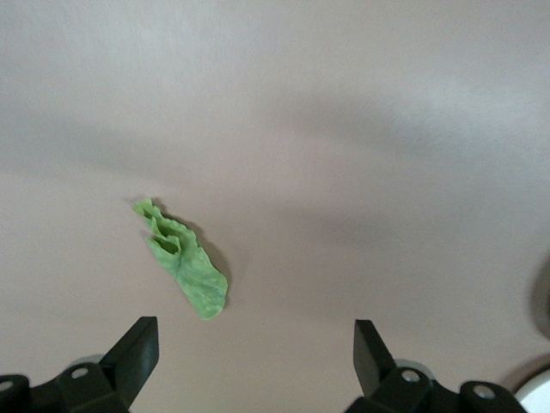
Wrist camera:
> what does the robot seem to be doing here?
It looks like it's getting ready to pick up the green leaf, with the gripper open and nothing held yet.
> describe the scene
A crumpled green leaf, which looks like lettuce, lies on a smooth, pale, slightly shiny surface. Two black gripper fingers come in from the bottom edge, spread apart. Part of a round white object with a dark shadow around it shows at the lower right.
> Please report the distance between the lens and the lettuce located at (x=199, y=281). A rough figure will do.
approx. 375 mm
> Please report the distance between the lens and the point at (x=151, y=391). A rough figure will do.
approx. 445 mm
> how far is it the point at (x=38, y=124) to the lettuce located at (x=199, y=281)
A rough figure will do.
approx. 222 mm
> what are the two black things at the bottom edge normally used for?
They're gripper fingers, used for grasping and holding objects.
